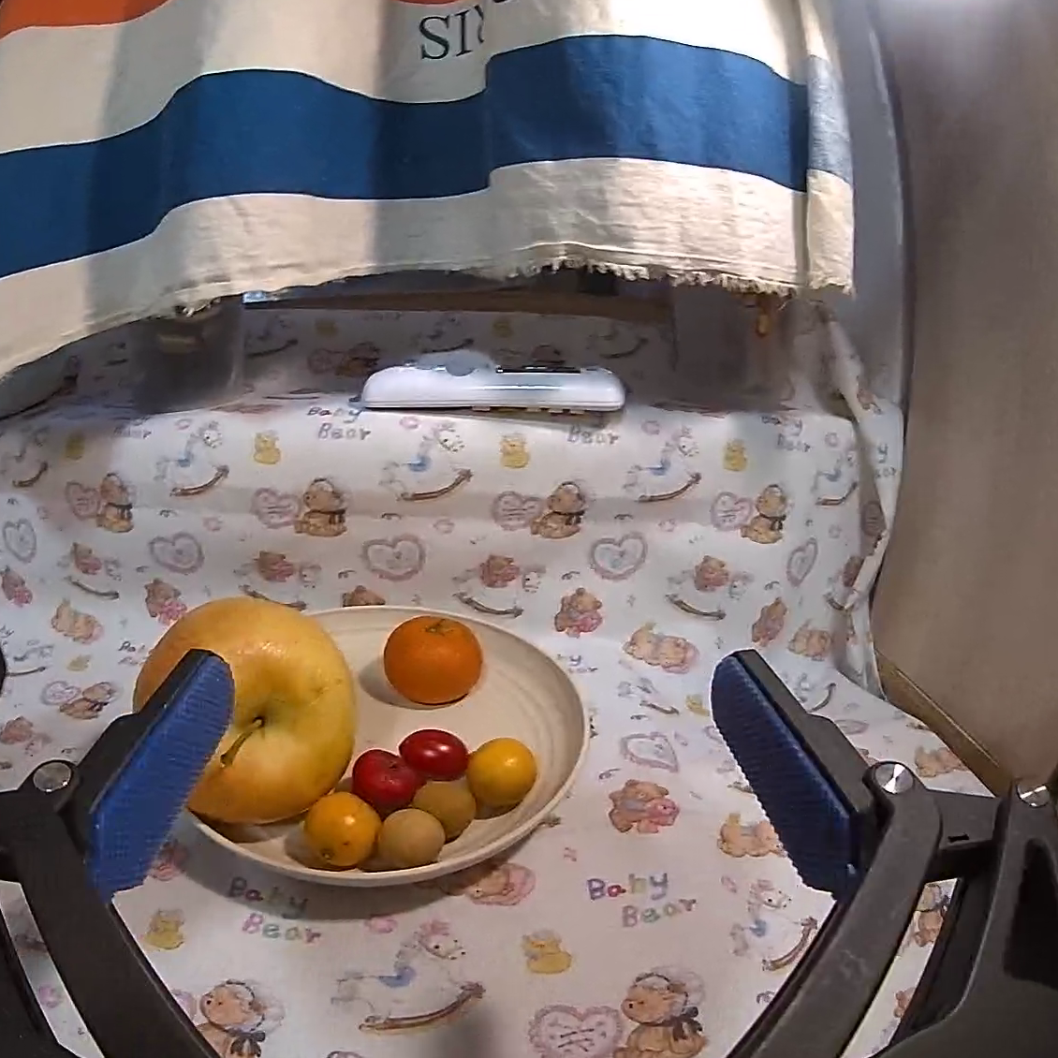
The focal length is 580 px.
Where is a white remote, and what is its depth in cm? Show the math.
Position in the image: (493, 389)
Edges: (366, 379), (621, 383)
Span in the image = √((621 − 366)² + (383 − 379)²) = 255 px
Physical span ≈ 13.6 cm
Depth = focal length × physical span / span in the image = 580 × 13.6 / 255 = 30.9 cm
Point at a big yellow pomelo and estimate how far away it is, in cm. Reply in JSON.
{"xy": [279, 716], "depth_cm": 17.8}
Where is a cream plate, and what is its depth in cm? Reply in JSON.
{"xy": [550, 697], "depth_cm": 26.9}
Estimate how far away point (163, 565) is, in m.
0.313
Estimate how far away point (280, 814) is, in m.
0.172
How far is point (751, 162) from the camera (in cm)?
21.3
